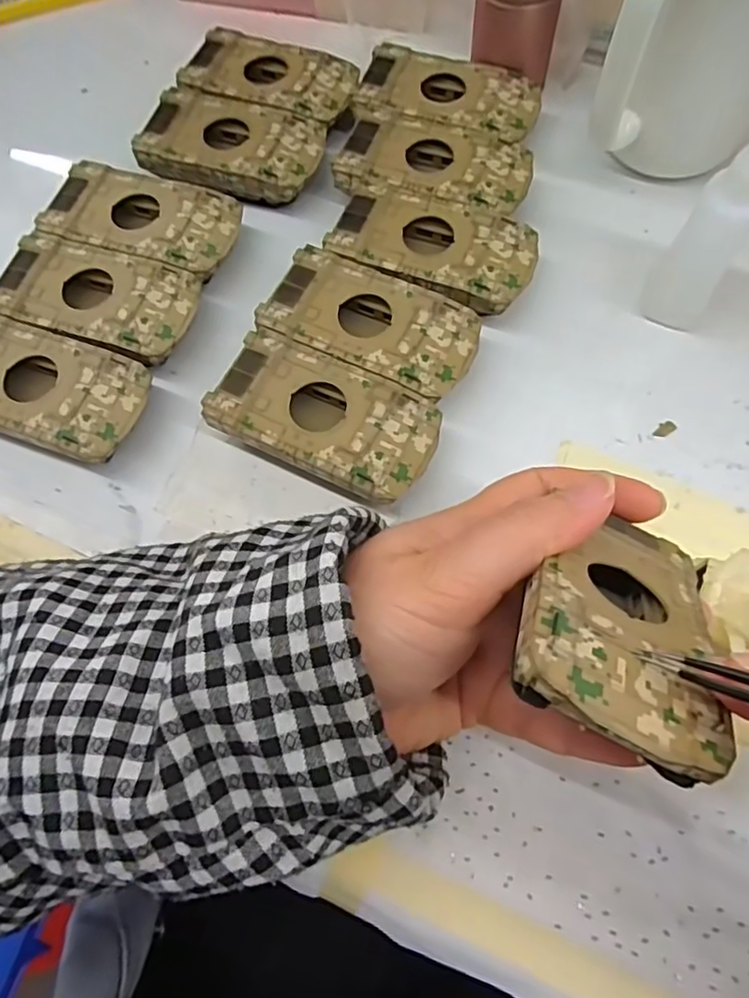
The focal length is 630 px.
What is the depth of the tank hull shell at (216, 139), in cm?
33.9
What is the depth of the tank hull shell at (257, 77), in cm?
36.1
